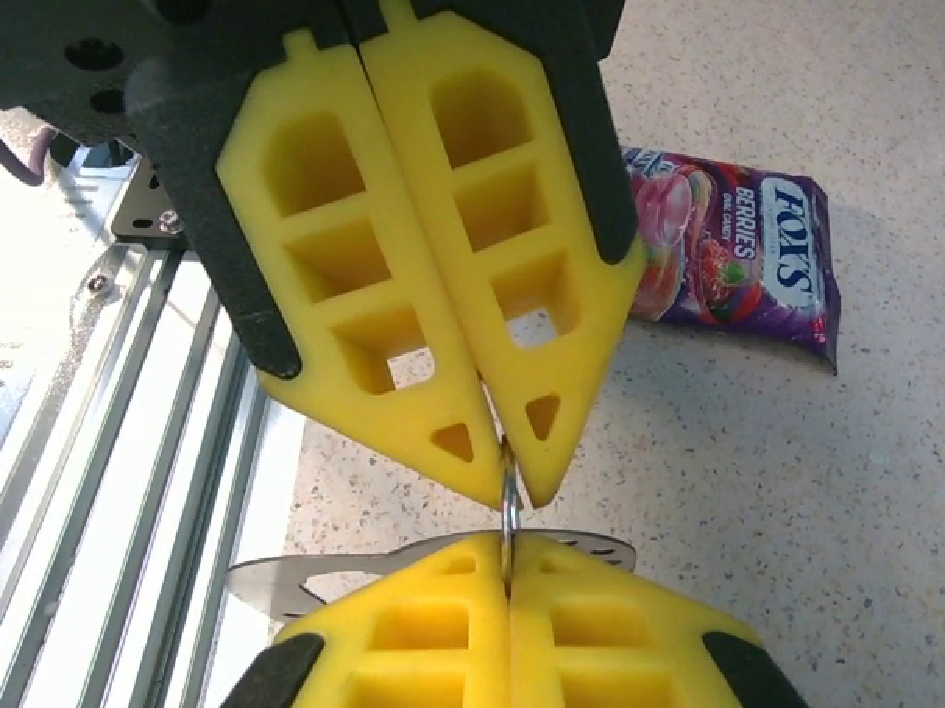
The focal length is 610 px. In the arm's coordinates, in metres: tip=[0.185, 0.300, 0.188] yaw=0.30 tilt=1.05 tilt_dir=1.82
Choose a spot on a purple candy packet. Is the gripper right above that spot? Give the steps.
Purple candy packet: pixel (733, 247)
Going straight down, the gripper lands at: (510, 566)
Error right in the picture ≈ 0.135 m
Error up in the picture ≈ 0.200 m
Picture right, in the arm's axes = (cos(yaw), sin(yaw)) = (cos(0.30), sin(0.30)) = (0.955, 0.296)
Picture up, in the arm's axes = (-sin(yaw), cos(yaw)) = (-0.296, 0.955)
Move = error right × picture right + error up × picture up = 0.135 × (0.955, 0.296) + 0.200 × (-0.296, 0.955) = (0.070, 0.231) m
Target = tip + move = (0.185, 0.300) + (0.070, 0.231) = (0.255, 0.531) m
Length of the move = √(0.070² + 0.231²) = 0.241 m
Lined up (within 0.02 m)? 0.241 ≥ 0.02, so no
